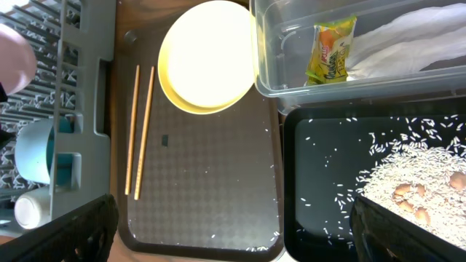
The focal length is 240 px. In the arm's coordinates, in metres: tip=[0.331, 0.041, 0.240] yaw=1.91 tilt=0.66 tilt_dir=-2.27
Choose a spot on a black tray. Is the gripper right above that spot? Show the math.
Black tray: at (311, 178)
Going straight down, the gripper lands at: (298, 177)
Error right in the picture ≈ 0.017 m
Error up in the picture ≈ 0.000 m
Picture right, in the arm's axes = (cos(yaw), sin(yaw)) = (cos(1.91), sin(1.91)) = (-0.333, 0.943)
Picture up, in the arm's axes = (-sin(yaw), cos(yaw)) = (-0.943, -0.333)
Move = error right × picture right + error up × picture up = 0.017 × (-0.333, 0.943) + 0.000 × (-0.943, -0.333) = (-0.006, 0.016) m
Target = tip + move = (0.331, 0.041) + (-0.006, 0.016) = (0.325, 0.057) m
Distance to move = √((-0.006)² + 0.016²) = 0.017 m
Lined up (within 0.02 m)? 0.017 < 0.02, so yes
